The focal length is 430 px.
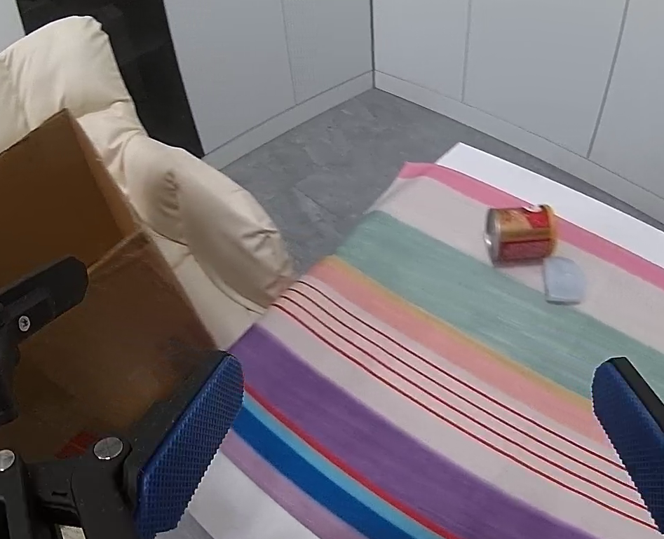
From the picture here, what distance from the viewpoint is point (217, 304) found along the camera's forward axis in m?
0.490

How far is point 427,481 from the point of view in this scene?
0.970 ft

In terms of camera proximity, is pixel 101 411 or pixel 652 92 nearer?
pixel 101 411

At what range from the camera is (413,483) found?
0.972 feet

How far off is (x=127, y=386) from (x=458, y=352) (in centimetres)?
28.7

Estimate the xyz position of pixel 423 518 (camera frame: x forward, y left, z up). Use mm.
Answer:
(277, -59, -186)

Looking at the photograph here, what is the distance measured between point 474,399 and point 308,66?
1304mm

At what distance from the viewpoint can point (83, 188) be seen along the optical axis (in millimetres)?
465

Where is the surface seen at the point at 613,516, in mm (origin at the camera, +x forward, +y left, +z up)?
(242, -204, -201)

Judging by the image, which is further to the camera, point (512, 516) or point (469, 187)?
point (469, 187)

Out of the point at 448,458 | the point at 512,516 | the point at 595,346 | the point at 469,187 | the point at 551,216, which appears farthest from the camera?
the point at 469,187

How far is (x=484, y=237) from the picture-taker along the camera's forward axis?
17.35 inches

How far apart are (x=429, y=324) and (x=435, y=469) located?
0.441ft

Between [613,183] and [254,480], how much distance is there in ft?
3.950

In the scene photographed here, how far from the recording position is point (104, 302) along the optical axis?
267 millimetres

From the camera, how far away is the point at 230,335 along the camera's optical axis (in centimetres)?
46.1

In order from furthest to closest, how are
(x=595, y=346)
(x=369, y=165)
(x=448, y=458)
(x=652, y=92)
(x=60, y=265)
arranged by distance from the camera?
1. (x=369, y=165)
2. (x=652, y=92)
3. (x=595, y=346)
4. (x=448, y=458)
5. (x=60, y=265)

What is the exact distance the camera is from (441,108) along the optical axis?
4.599ft

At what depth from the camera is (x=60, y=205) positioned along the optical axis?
1.479 feet

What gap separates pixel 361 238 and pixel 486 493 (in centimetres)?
28.5

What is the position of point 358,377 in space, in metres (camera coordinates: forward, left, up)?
(0.361, -0.021, -0.092)

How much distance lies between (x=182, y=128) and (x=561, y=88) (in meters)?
1.102
